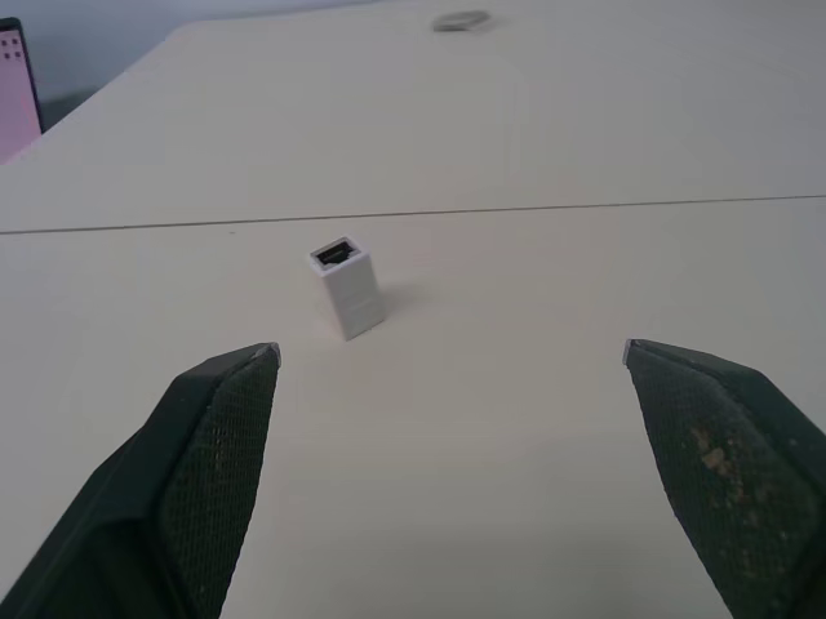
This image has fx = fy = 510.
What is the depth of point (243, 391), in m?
0.082
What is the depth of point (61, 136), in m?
0.422
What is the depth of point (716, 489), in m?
0.071
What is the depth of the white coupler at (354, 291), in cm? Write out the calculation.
True size ≈ 3.8 cm
Edge pixels: (332, 242), (371, 328)
Apparent size = √((371 − 332)² + (328 − 242)²) = 94 px
Distance = focal length × true size ÷ apparent size = 510 × 3.8 ÷ 94 = 20.6 cm
